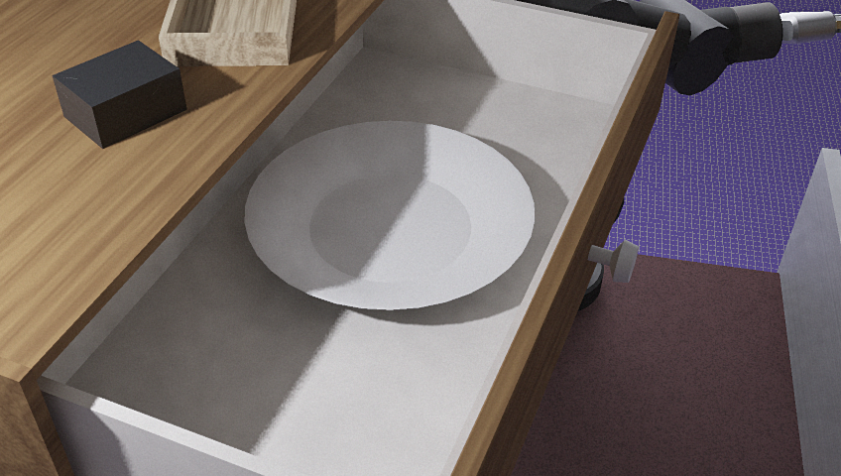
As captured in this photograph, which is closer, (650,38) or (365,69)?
(650,38)

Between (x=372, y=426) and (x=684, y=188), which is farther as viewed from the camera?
(x=684, y=188)

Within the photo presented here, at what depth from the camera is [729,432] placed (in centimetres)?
108.6

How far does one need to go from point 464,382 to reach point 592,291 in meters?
0.647

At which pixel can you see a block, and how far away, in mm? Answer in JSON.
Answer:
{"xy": [120, 93], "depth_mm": 585}

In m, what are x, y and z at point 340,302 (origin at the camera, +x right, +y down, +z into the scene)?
(-0.050, 0.041, 0.607)

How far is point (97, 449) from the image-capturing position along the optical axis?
0.509 meters

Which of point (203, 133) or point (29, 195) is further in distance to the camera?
point (203, 133)

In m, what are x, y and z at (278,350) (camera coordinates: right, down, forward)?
(-0.090, 0.071, 0.608)

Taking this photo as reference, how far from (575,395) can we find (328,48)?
595mm

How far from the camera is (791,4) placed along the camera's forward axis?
3486 mm

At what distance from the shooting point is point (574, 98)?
82.1 centimetres

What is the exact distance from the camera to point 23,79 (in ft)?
2.138

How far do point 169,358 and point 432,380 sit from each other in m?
0.166

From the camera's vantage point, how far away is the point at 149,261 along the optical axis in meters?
0.638

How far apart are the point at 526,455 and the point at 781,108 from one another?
2.274 m

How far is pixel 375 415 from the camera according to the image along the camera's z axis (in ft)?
1.875

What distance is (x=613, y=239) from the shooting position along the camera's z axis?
2538 millimetres
